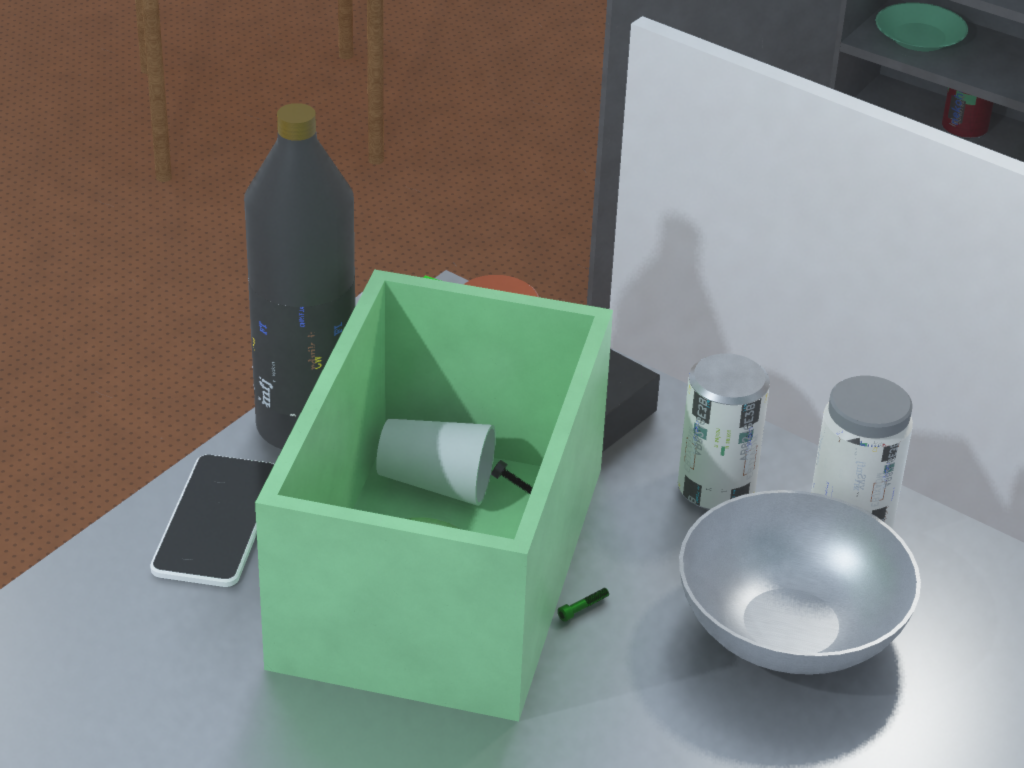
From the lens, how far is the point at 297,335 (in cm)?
178.3

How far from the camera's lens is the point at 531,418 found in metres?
1.82

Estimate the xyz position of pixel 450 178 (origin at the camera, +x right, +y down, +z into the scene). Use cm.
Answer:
(-11.0, -36.7, 388.1)

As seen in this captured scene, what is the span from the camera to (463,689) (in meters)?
1.62

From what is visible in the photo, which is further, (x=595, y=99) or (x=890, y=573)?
(x=595, y=99)

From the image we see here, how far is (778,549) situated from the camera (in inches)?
69.17

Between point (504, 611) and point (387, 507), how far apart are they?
0.27 metres

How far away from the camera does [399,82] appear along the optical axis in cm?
413.8

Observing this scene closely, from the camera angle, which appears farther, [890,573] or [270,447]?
[270,447]

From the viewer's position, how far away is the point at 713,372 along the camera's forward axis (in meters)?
1.77

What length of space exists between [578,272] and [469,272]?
18.4 cm

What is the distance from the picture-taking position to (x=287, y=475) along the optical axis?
5.181 feet

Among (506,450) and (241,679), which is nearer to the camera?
(241,679)

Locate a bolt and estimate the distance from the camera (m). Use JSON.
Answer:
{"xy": [510, 476], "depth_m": 1.812}

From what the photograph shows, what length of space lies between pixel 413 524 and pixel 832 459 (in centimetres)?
38.8

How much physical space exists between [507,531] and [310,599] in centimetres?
23.9

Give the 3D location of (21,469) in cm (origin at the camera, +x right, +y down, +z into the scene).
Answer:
(-72.8, 12.7, 322.3)

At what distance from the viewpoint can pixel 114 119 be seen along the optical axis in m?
4.00

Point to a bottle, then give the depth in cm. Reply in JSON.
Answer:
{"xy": [296, 269], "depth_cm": 174.2}
